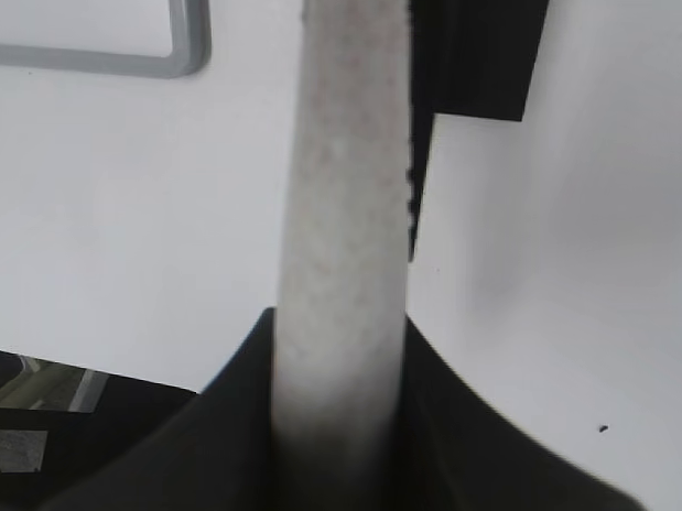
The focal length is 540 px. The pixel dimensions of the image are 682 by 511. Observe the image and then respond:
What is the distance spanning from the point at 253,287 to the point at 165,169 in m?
0.07

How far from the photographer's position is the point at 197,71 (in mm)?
201

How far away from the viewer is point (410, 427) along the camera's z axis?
7.8 centimetres

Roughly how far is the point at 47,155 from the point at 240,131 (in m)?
0.09

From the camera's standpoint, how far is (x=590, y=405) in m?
0.25

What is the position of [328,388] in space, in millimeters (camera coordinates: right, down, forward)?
(-2, 20, 81)

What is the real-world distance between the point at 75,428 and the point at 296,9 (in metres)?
0.49

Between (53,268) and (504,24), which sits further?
(53,268)

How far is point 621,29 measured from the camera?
0.17 m

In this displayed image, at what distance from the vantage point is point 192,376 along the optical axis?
0.937ft

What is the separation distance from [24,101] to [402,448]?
0.22 m

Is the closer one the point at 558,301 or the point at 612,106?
the point at 612,106

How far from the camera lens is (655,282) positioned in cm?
21.1

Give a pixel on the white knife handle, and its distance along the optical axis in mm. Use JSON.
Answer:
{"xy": [344, 213], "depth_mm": 76}

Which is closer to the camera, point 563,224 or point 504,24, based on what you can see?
point 504,24

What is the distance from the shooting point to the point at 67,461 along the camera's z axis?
527 mm

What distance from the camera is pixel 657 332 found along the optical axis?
22.2cm

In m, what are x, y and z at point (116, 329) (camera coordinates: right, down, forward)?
(-0.115, 0.038, 0.280)
